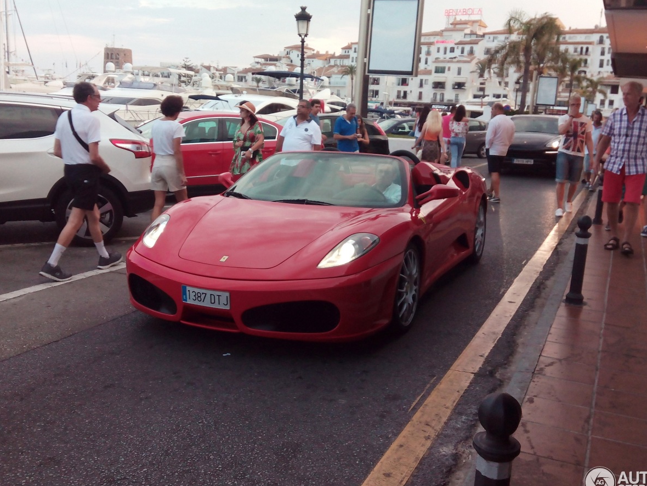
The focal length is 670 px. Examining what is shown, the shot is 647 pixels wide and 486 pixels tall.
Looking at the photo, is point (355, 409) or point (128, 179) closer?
point (355, 409)

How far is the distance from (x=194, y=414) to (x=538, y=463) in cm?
162

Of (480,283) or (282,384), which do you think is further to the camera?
(480,283)

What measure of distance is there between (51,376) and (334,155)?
286 centimetres

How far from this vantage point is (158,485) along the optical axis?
2.68 metres

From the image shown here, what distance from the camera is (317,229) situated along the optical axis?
4.38m

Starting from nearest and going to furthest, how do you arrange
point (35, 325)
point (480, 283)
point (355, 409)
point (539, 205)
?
point (355, 409) → point (35, 325) → point (480, 283) → point (539, 205)

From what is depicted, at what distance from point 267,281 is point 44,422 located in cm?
140

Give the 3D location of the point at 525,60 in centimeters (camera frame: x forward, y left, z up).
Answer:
(6156, -1831, 1654)

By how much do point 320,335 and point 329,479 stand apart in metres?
1.30

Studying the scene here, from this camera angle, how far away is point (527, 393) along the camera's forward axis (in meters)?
3.67

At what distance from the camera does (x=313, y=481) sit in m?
2.77

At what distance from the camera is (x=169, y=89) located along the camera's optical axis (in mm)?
31626

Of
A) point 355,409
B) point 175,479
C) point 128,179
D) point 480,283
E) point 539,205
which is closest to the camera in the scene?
point 175,479

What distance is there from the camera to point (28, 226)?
822 cm

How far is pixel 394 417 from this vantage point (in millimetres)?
3421

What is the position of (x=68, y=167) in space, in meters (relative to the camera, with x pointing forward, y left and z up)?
(6.04, 2.30, 0.68)

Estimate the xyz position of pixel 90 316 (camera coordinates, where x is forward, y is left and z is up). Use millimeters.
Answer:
(4816, 1671, -527)

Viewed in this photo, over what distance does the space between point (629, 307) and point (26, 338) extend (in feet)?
14.8

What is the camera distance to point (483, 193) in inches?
279

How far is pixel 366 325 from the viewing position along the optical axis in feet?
13.5

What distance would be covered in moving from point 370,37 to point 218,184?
337 inches
